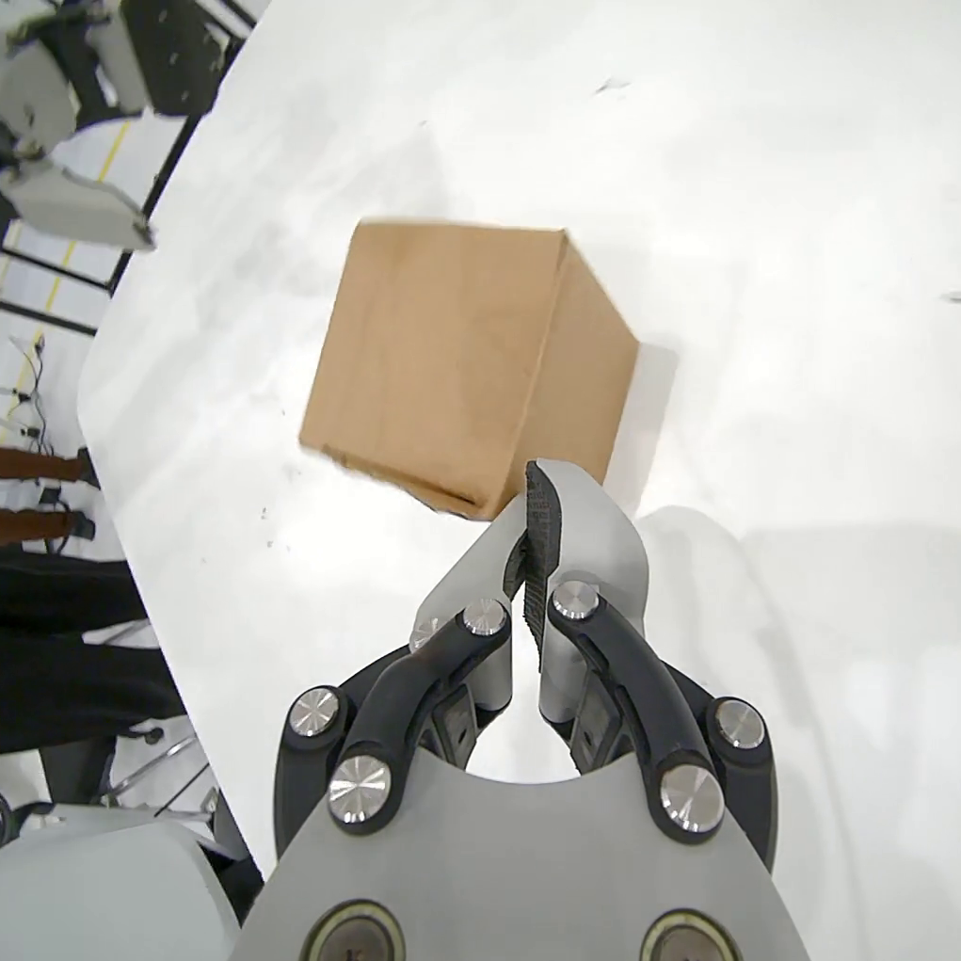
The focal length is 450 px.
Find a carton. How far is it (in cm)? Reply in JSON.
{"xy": [463, 368], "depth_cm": 13.0}
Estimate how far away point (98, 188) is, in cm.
14.5
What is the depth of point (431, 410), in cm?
13.4
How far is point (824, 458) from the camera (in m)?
0.150
